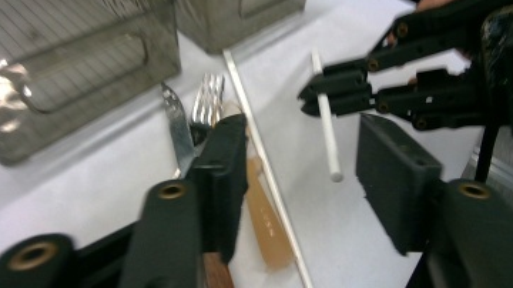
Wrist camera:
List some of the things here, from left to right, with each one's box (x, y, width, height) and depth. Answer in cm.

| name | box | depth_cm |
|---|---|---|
| metal knife | [161, 83, 34, 95] | 22.9 |
| metal fork | [191, 73, 33, 72] | 26.1 |
| wooden spatula | [245, 155, 49, 116] | 18.6 |

